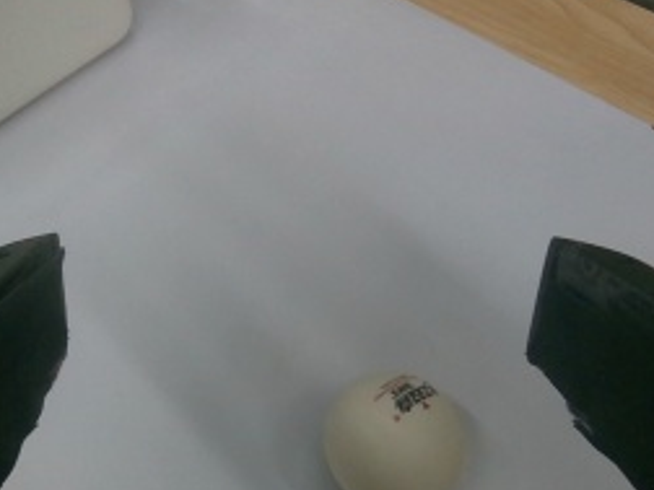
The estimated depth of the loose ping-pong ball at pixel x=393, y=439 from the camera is 0.156 metres.
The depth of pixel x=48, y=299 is 0.072 metres.
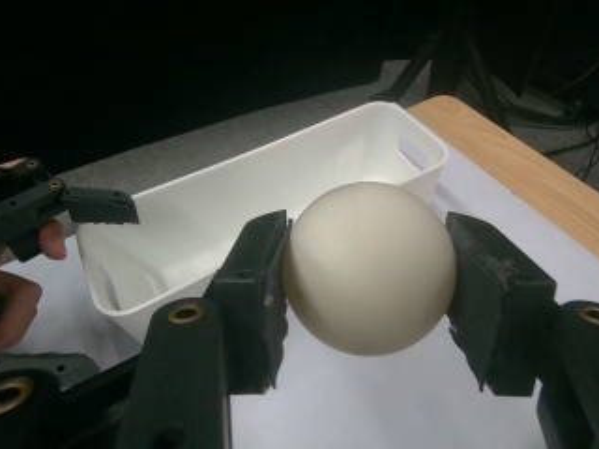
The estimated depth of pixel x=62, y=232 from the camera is 0.256 metres.
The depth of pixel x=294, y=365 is 0.317 metres.
